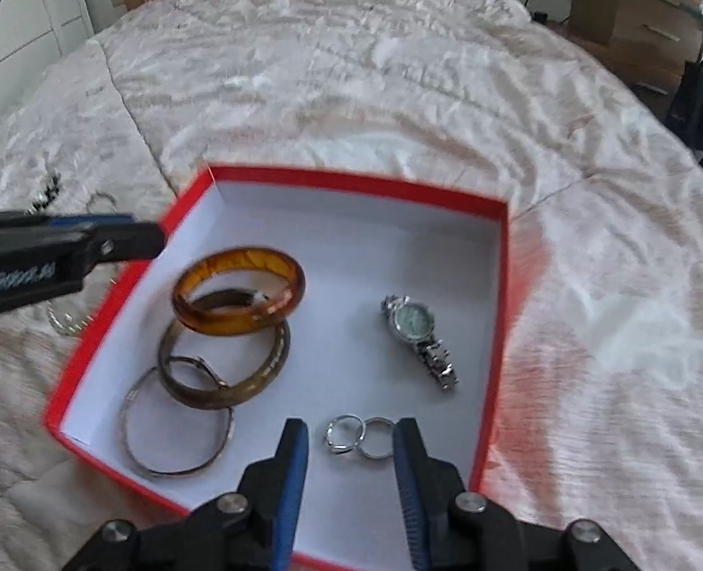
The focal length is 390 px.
What's the distance to point (673, 435) from the camera position (cm)?
Answer:
14
i need the depth for point (111, 438)
(in cm)
Answer:
17
Find the distance between point (183, 54) and the camera. (in cm)
Answer:
63
